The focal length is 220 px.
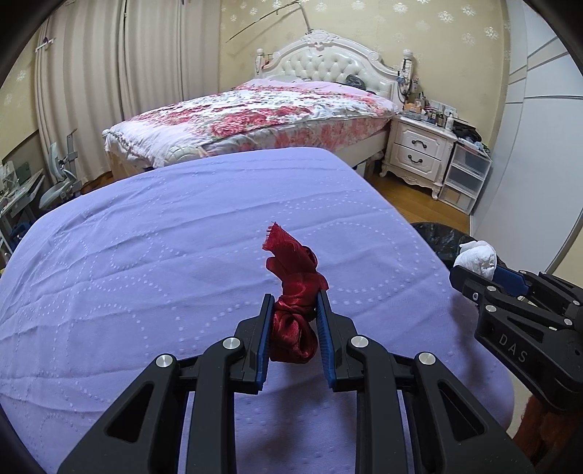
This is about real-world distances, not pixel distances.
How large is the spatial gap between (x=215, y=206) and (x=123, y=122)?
1689 mm

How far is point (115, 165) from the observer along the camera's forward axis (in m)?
1.324

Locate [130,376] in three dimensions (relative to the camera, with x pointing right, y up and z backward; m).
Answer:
(-0.119, -0.095, -0.108)

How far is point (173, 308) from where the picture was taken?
155mm

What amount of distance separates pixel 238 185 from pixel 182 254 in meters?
0.136

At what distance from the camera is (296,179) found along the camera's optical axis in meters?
0.305

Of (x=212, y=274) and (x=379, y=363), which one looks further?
(x=212, y=274)

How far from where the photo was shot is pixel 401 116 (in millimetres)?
1376

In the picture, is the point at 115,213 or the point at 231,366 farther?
the point at 115,213

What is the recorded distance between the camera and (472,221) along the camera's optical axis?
4.352ft

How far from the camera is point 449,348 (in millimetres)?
129

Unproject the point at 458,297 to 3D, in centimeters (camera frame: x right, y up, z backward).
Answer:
(15.2, -4.8, -16.2)

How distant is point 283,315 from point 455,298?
6.46 inches

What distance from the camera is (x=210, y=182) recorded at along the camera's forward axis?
30.4 centimetres

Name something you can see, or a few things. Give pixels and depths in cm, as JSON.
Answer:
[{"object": "red satin rag", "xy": [294, 291], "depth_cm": 10.8}, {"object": "floral bed", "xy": [255, 113], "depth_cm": 68.2}, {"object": "white nightstand", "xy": [419, 149], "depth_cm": 139.6}, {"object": "lavender quilted cover", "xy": [182, 255], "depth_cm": 19.7}]

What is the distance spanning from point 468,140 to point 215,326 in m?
1.855

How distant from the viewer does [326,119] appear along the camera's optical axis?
0.849m

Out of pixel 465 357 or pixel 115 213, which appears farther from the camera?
pixel 115 213
